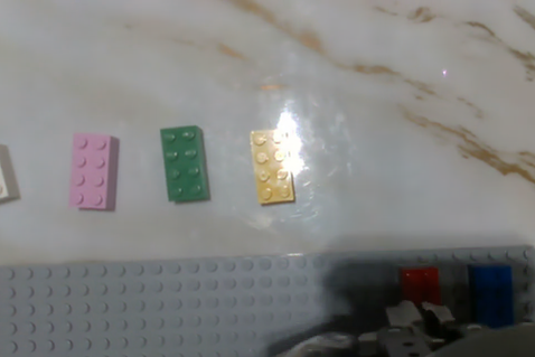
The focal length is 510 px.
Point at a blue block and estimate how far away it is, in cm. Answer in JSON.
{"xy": [490, 294], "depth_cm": 22.0}
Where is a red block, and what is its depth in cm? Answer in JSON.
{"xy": [420, 284], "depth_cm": 22.2}
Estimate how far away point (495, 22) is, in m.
0.235
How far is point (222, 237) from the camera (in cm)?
22.9
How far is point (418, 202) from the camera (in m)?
0.232
